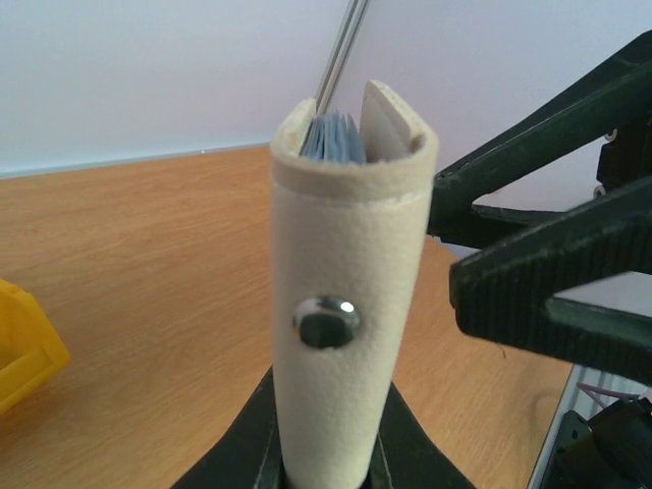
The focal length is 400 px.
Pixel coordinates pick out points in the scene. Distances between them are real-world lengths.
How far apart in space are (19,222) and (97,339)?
0.199 meters

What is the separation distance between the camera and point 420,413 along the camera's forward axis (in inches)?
18.62

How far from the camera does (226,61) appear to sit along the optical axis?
0.685 m

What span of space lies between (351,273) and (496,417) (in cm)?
56.6

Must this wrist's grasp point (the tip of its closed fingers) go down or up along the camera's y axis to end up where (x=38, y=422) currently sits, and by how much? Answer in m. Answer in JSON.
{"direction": "down", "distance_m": 0.117}

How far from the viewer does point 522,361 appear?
2.017 ft

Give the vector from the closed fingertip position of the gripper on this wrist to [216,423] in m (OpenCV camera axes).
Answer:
(-0.103, 0.140, 0.285)

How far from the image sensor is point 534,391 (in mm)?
573

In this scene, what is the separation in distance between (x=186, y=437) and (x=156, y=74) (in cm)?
51.8

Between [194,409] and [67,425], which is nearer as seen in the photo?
[67,425]

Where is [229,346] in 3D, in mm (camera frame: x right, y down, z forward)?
(-105, 119, 451)

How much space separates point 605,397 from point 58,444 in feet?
2.320

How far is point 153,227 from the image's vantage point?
1.805ft

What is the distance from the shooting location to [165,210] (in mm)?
588

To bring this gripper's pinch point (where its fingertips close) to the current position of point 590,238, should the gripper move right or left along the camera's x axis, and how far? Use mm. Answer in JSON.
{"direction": "right", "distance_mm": 42}

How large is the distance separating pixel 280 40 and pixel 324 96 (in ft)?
0.646

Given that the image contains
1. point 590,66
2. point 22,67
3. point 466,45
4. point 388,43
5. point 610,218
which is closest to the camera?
point 610,218

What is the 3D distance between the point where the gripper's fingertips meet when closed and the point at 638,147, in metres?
0.103

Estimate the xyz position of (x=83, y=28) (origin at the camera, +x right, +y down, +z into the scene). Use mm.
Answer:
(-303, -270, 500)

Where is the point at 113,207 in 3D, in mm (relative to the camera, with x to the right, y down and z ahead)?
(-292, -48, 554)

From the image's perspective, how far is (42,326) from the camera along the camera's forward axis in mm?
332

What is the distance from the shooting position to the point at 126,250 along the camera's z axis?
503 mm

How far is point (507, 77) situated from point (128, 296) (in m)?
0.679

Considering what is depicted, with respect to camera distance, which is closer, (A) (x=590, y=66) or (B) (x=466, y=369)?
(B) (x=466, y=369)

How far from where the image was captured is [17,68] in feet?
1.574

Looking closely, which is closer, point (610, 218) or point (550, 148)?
point (610, 218)

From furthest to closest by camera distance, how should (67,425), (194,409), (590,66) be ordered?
(590,66), (194,409), (67,425)
